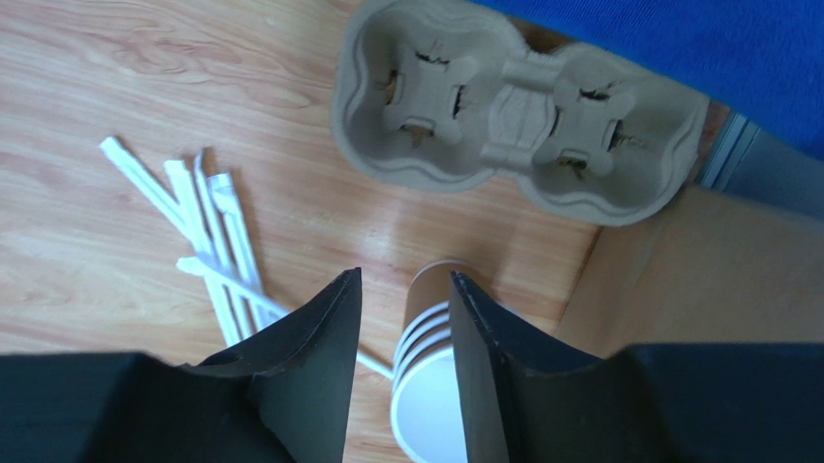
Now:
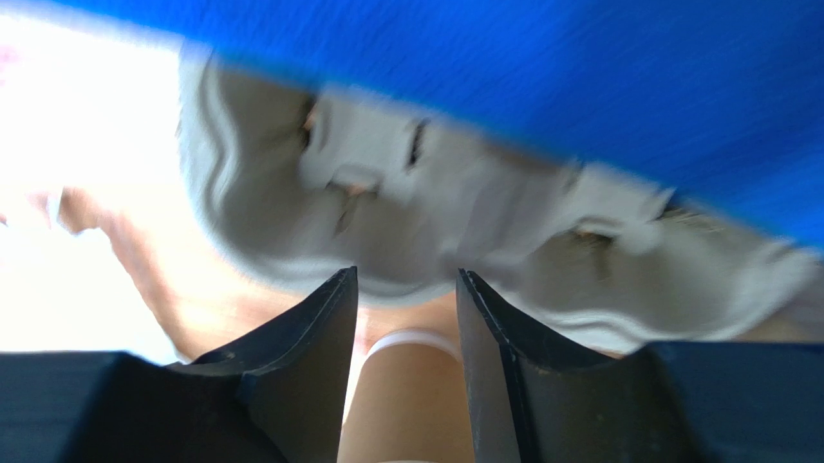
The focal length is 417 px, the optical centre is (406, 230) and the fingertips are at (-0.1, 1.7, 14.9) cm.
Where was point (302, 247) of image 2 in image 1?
[394, 154]
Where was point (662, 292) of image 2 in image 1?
[617, 187]
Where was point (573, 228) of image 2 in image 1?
[559, 156]
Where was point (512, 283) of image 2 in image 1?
[524, 172]
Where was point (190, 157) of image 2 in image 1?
[342, 83]
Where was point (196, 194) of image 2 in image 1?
[340, 108]
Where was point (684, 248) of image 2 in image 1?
[626, 161]
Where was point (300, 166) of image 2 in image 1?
[383, 116]
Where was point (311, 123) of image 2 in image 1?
[393, 87]
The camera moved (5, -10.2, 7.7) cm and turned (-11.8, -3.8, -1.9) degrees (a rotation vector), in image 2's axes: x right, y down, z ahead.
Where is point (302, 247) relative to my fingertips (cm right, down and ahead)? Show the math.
Same point in image 1: (394, 154)
Lens distortion: small
With the camera's turn undone = (394, 154) rotated by (11.8, 3.8, 1.9) degrees = (426, 60)
Disparity in y = 60 - 247 = -187 px
Pixels from centre = 60 - 230 = -170 px
Depth = (focal length × move down - pixels from centre × move ahead) / disparity = (417 × (-10.2) - (-170) × 7.7) / (-187) = (-4253.4 - (-1309)) / (-187) = -2944.4 / (-187) = 15.7 cm
Right of the camera = (x - centre x) × depth / focal length = (302 - 406) × 15.7 / 417 = -3.9 cm
Down from the camera = (y - centre y) × depth / focal length = (247 - 230) × 15.7 / 417 = 0.6 cm
From the fingertips = (right, down, depth) - fingertips = (-3.9, 0.6, 15.7) - (-0.1, 1.7, 14.9) = (-3.8, -1.1, 0.8) cm
Would closing now pinch that exact spot? maybe
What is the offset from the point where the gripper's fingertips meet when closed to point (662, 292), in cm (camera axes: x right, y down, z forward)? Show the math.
Same point in image 1: (617, 187)
Lens distortion: small
With the camera's turn undone = (617, 187) rotated by (11.8, 3.8, 1.9) degrees = (666, 102)
Disparity in y = 102 - 292 = -190 px
Pixels from centre = 102 - 230 = -128 px
Depth = (focal length × move down - pixels from centre × move ahead) / disparity = (417 × (-10.2) - (-128) × 7.7) / (-190) = (-4253.4 - (-985.6)) / (-190) = -3267.8 / (-190) = 17.2 cm
Right of the camera = (x - centre x) × depth / focal length = (662 - 406) × 17.2 / 417 = 10.6 cm
Down from the camera = (y - centre y) × depth / focal length = (292 - 230) × 17.2 / 417 = 2.6 cm
From the fingertips = (right, down, depth) - fingertips = (10.6, 2.6, 17.2) - (-0.1, 1.7, 14.9) = (10.7, 0.9, 2.3) cm
Would closing now pinch that exact spot? no
